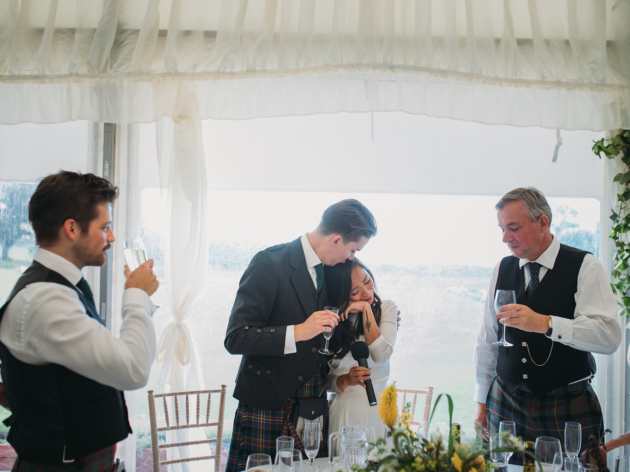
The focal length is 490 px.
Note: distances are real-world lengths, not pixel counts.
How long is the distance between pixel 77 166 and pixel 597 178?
3.28m

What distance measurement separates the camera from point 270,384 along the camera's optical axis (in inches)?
85.3

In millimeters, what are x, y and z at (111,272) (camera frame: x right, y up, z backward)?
(-1248, -224, -2968)

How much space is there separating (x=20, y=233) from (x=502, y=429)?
9.32ft

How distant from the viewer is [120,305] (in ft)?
9.85

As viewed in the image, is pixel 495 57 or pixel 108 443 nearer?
pixel 108 443

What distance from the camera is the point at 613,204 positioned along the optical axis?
2952 mm

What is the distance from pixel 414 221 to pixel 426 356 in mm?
871

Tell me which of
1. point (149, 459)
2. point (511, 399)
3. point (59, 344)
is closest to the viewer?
point (59, 344)

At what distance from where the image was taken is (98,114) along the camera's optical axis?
2.72 metres

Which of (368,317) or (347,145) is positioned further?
(347,145)

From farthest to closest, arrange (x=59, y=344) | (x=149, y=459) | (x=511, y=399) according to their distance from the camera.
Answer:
1. (x=149, y=459)
2. (x=511, y=399)
3. (x=59, y=344)

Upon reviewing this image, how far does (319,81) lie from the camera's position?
2.65m

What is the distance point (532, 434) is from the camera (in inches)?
88.4

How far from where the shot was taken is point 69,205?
1.46m

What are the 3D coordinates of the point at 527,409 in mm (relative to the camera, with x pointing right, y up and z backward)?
(984, -803, -2268)

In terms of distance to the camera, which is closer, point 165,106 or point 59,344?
point 59,344

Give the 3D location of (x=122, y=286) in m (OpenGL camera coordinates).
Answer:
(-1.21, -0.32, -3.06)

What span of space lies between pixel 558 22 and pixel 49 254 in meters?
2.76

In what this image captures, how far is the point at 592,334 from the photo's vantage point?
217 cm

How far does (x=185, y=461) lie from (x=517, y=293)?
189 centimetres

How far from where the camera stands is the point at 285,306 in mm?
2227

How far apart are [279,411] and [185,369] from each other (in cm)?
89
